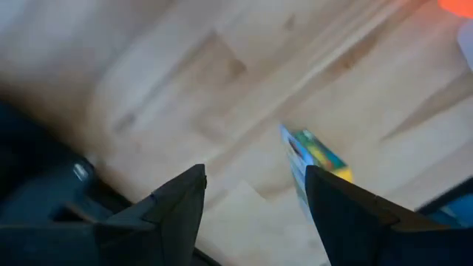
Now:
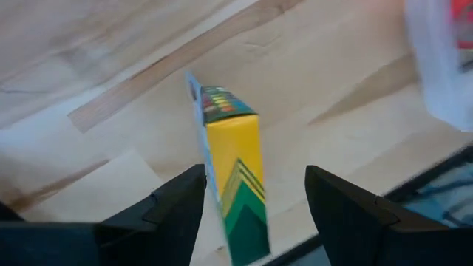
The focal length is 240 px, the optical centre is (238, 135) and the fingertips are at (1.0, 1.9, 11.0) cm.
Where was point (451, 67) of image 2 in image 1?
out of view
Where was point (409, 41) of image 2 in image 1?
[465, 62]
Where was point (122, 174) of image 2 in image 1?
[238, 200]
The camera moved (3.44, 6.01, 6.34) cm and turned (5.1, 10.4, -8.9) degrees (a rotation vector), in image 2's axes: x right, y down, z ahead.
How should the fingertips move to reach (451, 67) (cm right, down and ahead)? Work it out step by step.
Match in image 1: out of view, so can't triangulate
Depth ≈ 18.4 cm
Right of the camera ≈ 16.5 cm
Down from the camera ≈ -5.3 cm
Offset = (right, down, depth) − fingertips = (16.5, -5.3, 18.4) − (1.0, 1.9, 11.0) = (15.5, -7.2, 7.4) cm
Between the fingers? no
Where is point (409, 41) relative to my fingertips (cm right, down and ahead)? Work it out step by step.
Match in image 1: (465, 62)
Lens distortion: small
Without the rotation = (465, 62) rotated by (-5.1, -10.4, 8.9) degrees = (397, 120)
Parallax in y = 120 − 41 = 79 px
Pixels from centre = 120 − 135 = -15 px
Depth = (focal length × move down − pixels from centre × move ahead) ÷ parallax = (240 × 6.01 − (-15) × 6.34) ÷ 79 = (1442.4 − (-95.1)) ÷ 79 = 1537.5 ÷ 79 = 19.5 cm
Right of the camera ≈ 14.1 cm
Down from the camera ≈ -7.7 cm
Offset = (right, down, depth) − fingertips = (14.1, -7.7, 19.5) − (1.0, 1.9, 11.0) = (13.1, -9.6, 8.5) cm
Between the fingers? no
